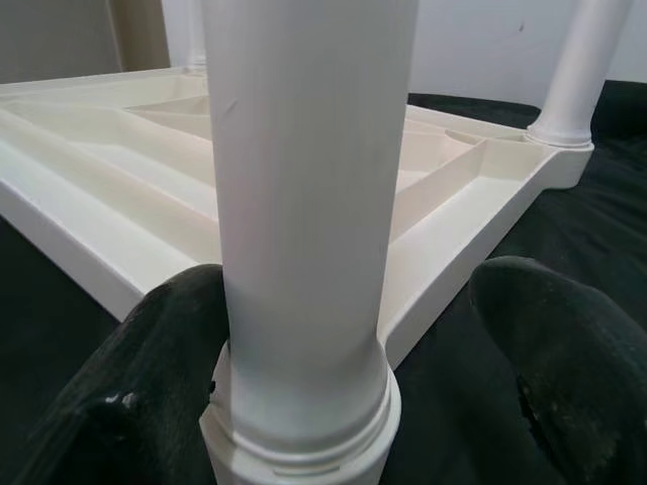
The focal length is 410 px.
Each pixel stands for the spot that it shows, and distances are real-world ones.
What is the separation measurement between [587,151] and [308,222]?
12.45 inches

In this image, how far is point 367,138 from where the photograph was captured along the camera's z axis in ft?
0.22

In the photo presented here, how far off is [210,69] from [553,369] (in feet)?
0.26

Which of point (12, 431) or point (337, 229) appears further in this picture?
point (12, 431)

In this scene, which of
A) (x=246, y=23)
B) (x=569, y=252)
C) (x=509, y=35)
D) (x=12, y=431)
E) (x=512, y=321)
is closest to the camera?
(x=246, y=23)

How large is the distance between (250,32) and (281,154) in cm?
1.8

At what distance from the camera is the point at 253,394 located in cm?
8.5

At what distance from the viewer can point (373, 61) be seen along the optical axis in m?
0.06

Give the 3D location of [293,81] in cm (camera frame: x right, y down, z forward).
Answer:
(-0.5, -2.4, 6.2)

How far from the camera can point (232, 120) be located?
2.65 inches

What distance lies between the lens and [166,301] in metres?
0.07

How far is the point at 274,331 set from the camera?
3.09 inches

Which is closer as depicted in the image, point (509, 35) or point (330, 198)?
point (330, 198)

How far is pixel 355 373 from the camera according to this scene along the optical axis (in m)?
0.09

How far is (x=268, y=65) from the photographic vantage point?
6.1 cm

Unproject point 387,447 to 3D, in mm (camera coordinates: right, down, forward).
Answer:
(14, 46, 89)

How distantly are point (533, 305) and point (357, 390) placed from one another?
0.04m

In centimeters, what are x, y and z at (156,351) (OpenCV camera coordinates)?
(-2.6, 1.7, 6.1)

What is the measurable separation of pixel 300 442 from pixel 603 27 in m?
0.33

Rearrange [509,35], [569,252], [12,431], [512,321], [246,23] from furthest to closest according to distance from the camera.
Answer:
[509,35] > [569,252] > [12,431] > [512,321] > [246,23]

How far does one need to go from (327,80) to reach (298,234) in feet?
0.08

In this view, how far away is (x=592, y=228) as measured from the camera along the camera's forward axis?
273 mm

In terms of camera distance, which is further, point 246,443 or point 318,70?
point 246,443
